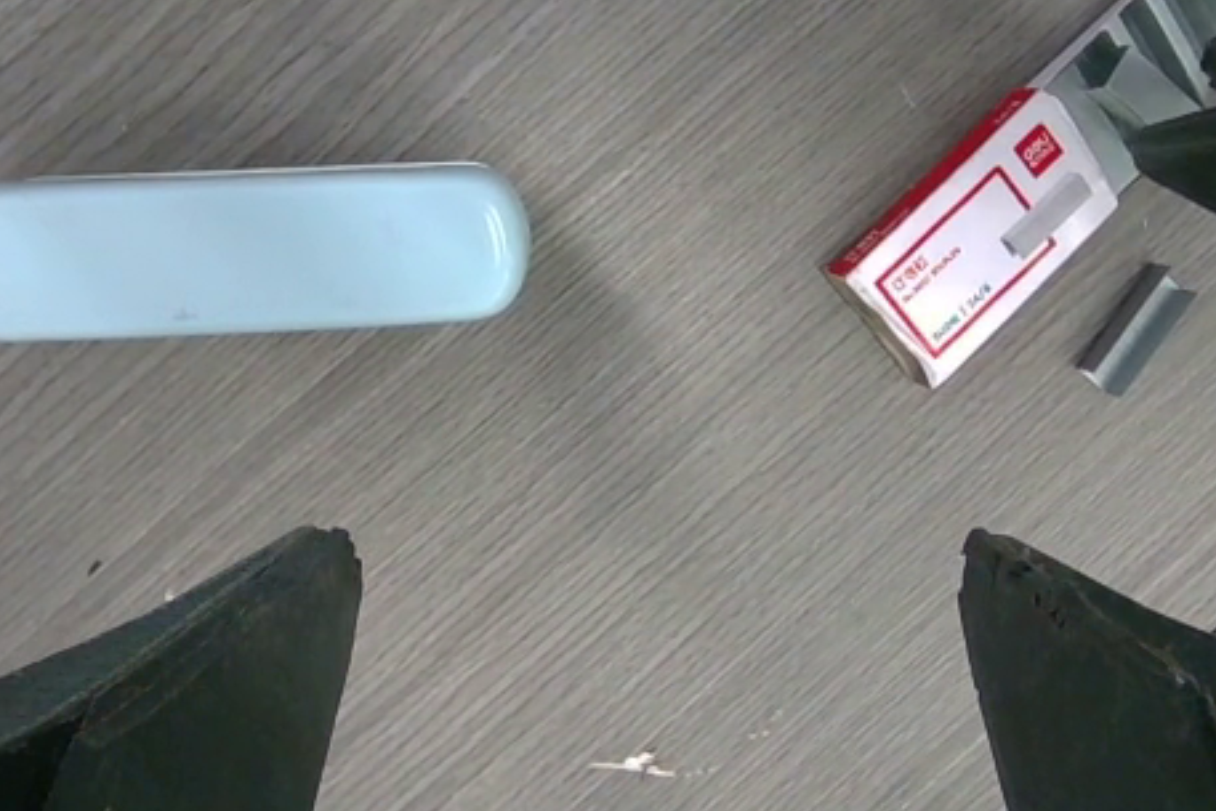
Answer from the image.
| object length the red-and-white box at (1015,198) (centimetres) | 7 |
